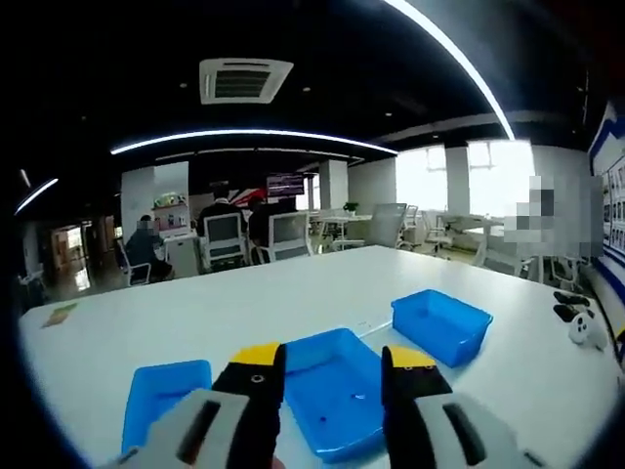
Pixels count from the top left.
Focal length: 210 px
Work out how much farther the spot at (196, 251) lies from the camera than the spot at (207, 101) does. Answer in m. Tell me briefly.
Answer:
0.9 m behind.
As seen in the photo, which lies farther from the camera: the spot at (213, 223) or the spot at (470, 314)? Tell me briefly.
Answer:
I'd go with the spot at (213, 223).
Camera-to-spot at (430, 247) range? Answer in m. Tell me briefly.
Answer:
That's 4.0 m.
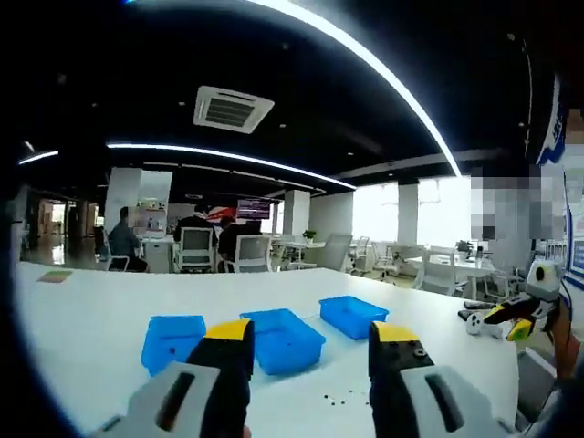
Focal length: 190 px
Work out how much farther the spot at (143, 230) lies from the camera than the spot at (231, 338) does. Answer in m. Tell me briefly.
Answer:
2.6 m behind.
As seen in the photo, which lies farther from the camera: the spot at (244, 250) or the spot at (390, 239)? Tell me briefly.
Answer:
I'd go with the spot at (390, 239).
Camera-to-spot at (330, 141) range? Answer in m. Tell me briefly.
Answer:
That's 3.2 m.
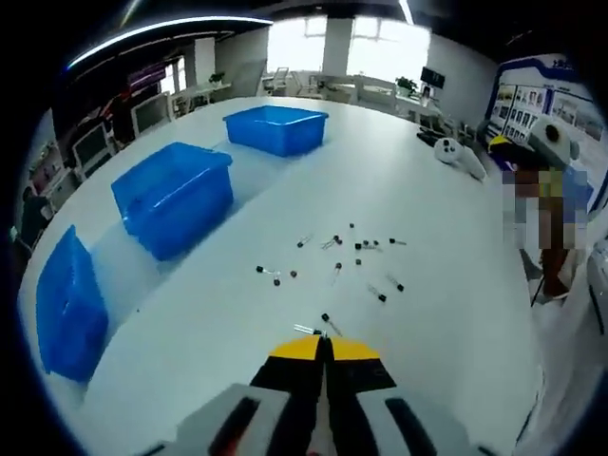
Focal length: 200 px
As seen in the photo, which lies farther from the camera: the spot at (435, 250) or the spot at (222, 94)? Tell me briefly.
Answer:
I'd go with the spot at (222, 94).
Camera-to-spot at (320, 407) range? Answer in m. Tell me briefly.
Answer:
That's 0.1 m.
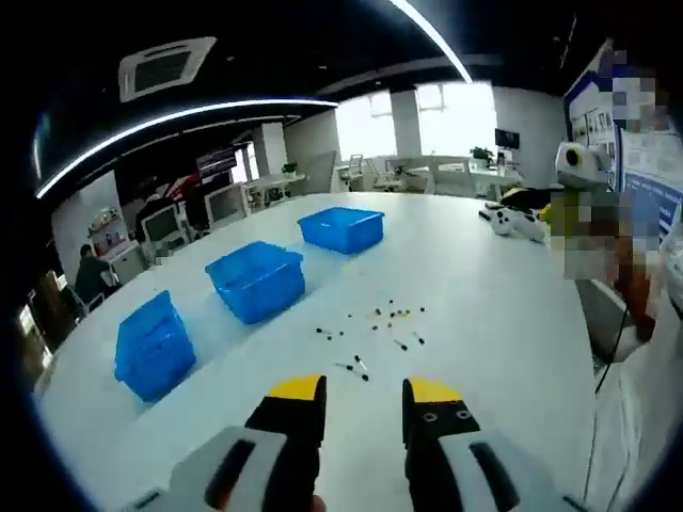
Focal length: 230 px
As seen in the photo, which lies farther from the camera: the spot at (414, 445) or the spot at (510, 341)? Tell me briefly.
Answer:
I'd go with the spot at (510, 341).
Camera-to-spot at (418, 141) range? Answer in m. Tell me briefly.
Answer:
That's 3.9 m.
